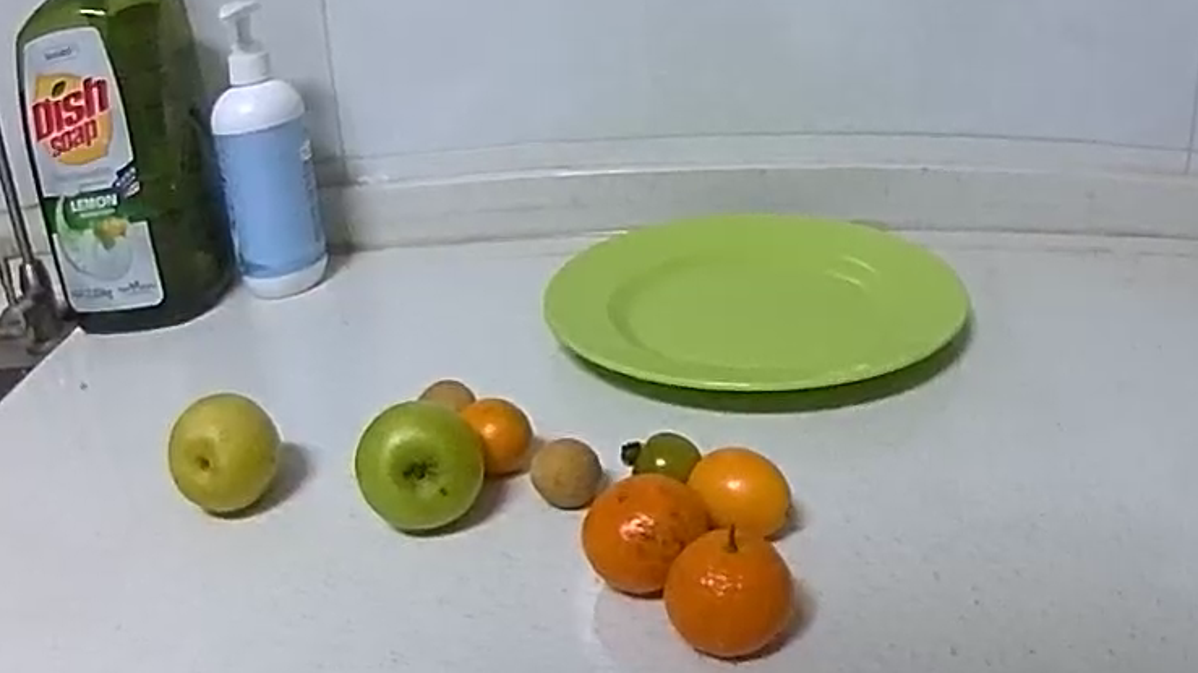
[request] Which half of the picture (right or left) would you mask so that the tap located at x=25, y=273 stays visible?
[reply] right
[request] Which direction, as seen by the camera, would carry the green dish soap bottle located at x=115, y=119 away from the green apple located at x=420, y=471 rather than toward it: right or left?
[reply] left
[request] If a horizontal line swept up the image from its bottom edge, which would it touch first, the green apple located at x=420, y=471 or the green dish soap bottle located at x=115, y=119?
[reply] the green apple
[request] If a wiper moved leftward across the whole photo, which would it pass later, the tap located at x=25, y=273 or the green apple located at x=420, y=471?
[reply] the tap
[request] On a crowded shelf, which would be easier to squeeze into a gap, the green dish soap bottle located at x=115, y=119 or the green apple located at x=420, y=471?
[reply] the green apple
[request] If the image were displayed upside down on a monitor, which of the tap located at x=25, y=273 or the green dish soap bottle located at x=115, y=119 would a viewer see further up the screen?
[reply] the tap
